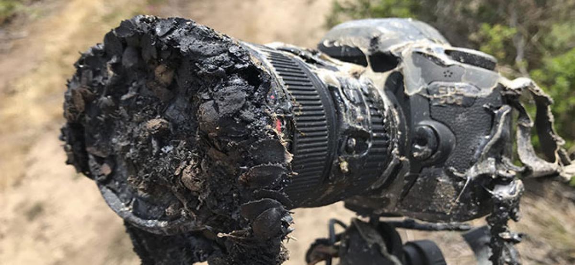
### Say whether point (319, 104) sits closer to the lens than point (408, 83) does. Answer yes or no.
Yes

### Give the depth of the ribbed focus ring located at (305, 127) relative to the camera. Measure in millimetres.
About 417 mm

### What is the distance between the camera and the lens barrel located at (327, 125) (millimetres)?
About 431 mm

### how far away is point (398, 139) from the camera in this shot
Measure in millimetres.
About 503 mm

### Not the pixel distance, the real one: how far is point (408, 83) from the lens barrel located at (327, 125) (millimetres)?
About 117 mm

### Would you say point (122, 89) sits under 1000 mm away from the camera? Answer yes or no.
Yes

